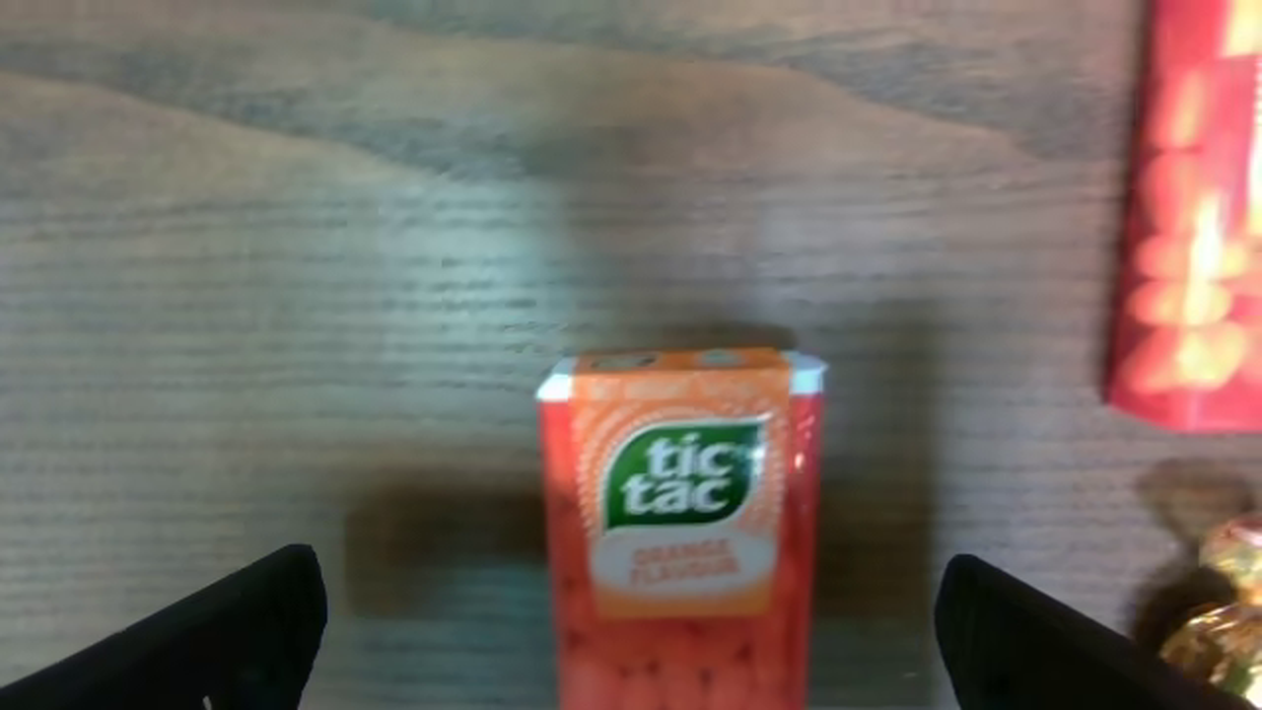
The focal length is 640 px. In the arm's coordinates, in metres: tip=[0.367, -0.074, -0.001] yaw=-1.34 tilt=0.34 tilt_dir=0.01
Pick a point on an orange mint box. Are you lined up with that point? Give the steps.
Orange mint box: pixel (681, 515)
Spot straight below the gripper: (618, 593)
Error right in the picture ≈ 0.009 m
Error up in the picture ≈ 0.015 m
Picture right, in the arm's axes = (cos(yaw), sin(yaw)) = (cos(-1.34), sin(-1.34)) = (0.229, -0.973)
Picture up, in the arm's axes = (-sin(yaw), cos(yaw)) = (0.973, 0.229)
Move = error right × picture right + error up × picture up = 0.009 × (0.229, -0.973) + 0.015 × (0.973, 0.229) = (0.017, -0.005) m
New position = tip + move = (0.367, -0.074) + (0.017, -0.005) = (0.384, -0.079) m
Length of the move = √(0.017² + (-0.005)²) = 0.018 m
Lined up (within 0.02 m)? 0.018 < 0.02, so yes
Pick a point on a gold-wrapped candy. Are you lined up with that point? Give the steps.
Gold-wrapped candy: pixel (1223, 612)
Spot straight below the gripper: (618, 593)
Error right in the picture ≈ 0.093 m
Error up in the picture ≈ -0.003 m
Picture right, in the arm's axes = (cos(yaw), sin(yaw)) = (cos(-1.34), sin(-1.34)) = (0.229, -0.973)
Picture up, in the arm's axes = (-sin(yaw), cos(yaw)) = (0.973, 0.229)
Move = error right × picture right + error up × picture up = 0.093 × (0.229, -0.973) + (-0.003) × (0.973, 0.229) = (0.018, -0.091) m
New position = tip + move = (0.367, -0.074) + (0.018, -0.091) = (0.385, -0.165) m
Length of the move = √(0.018² + (-0.091)²) = 0.093 m
Lined up (within 0.02 m)? 0.093 ≥ 0.02, so no
